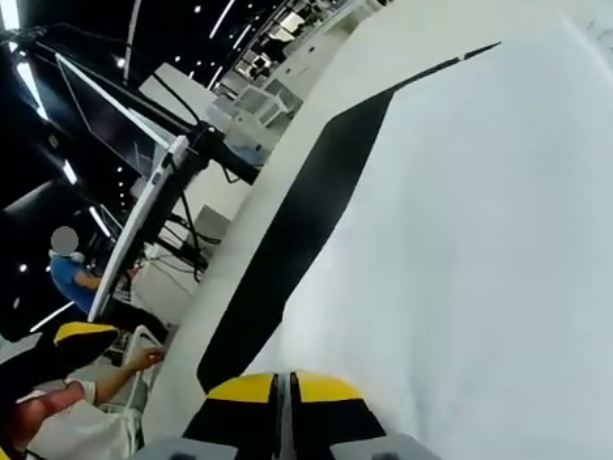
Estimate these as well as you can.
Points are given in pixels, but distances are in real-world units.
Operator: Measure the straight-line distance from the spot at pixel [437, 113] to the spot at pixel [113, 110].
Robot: 14 inches
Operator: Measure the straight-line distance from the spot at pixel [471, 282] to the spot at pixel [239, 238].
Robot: 11 inches
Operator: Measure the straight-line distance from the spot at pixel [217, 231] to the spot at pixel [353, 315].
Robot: 66 inches
